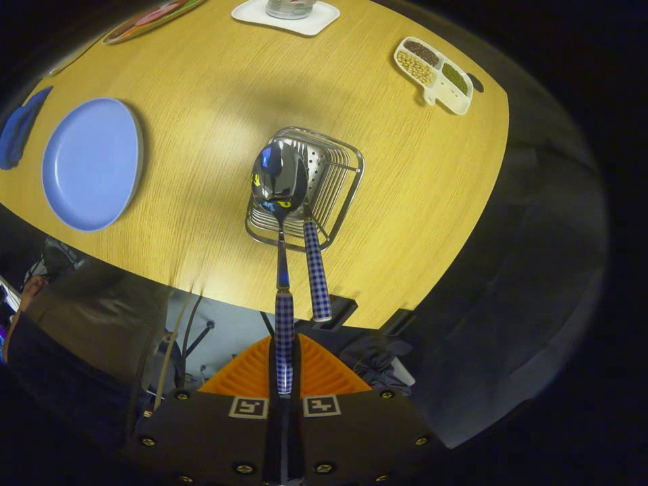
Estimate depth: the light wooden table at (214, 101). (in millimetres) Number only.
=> 180
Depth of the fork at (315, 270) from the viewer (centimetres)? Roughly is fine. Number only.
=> 17
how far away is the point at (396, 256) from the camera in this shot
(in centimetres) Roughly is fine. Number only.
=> 36
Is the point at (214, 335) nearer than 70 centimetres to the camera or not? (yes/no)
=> No
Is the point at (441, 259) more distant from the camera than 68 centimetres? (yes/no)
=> No
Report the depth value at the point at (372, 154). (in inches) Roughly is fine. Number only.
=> 10
